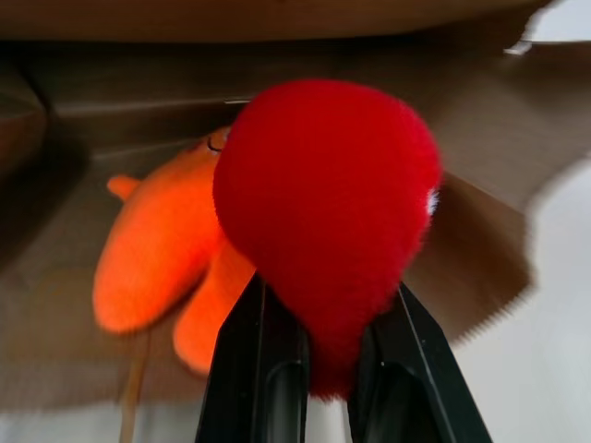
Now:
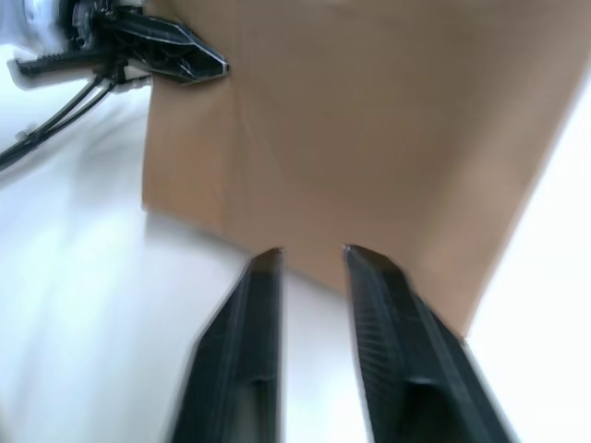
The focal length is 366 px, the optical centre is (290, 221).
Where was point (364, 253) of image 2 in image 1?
on the gripper
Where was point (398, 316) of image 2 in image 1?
on the gripper
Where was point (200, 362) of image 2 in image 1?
on the gripper
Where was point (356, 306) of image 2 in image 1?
on the gripper
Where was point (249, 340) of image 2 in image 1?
on the gripper
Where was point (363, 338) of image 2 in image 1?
on the gripper
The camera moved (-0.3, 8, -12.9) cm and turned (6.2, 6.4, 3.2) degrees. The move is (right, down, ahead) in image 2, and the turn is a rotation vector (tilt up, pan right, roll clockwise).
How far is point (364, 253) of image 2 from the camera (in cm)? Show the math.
Match in image 1: it moves with the camera, so can't triangulate
Estimated depth ≈ 8.7 cm
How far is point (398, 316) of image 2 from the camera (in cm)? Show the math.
Match in image 1: it moves with the camera, so can't triangulate
Estimated depth ≈ 6.6 cm
